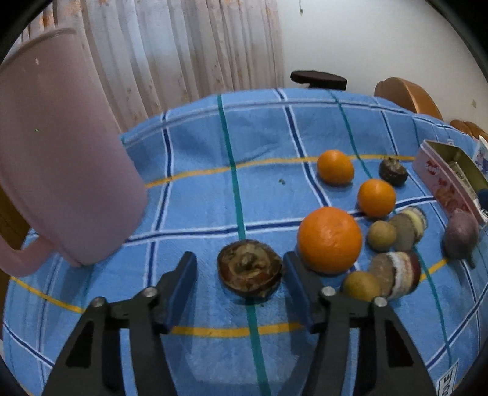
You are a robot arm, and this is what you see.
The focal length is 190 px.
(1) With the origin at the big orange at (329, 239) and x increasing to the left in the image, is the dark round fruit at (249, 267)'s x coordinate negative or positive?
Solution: Positive.
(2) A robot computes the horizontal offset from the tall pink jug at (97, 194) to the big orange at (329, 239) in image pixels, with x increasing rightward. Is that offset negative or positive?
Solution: Positive.
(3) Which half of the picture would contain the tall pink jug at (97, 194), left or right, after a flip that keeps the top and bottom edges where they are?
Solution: Right.
